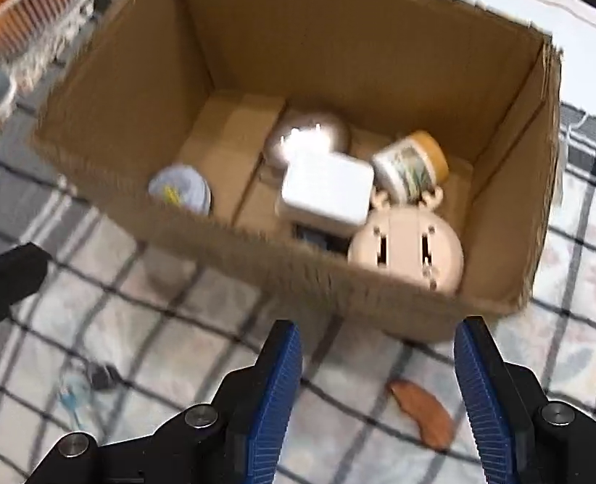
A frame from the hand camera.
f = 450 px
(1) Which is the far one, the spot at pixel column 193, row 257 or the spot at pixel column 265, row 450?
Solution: spot at pixel column 193, row 257
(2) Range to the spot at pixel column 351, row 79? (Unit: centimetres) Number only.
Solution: 28.0
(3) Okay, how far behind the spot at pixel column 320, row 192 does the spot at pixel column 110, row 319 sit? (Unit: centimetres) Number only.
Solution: 4.2
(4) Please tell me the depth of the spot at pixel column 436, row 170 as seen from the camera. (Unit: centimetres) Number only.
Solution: 26.9
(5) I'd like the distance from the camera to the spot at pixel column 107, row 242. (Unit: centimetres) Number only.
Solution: 32.5
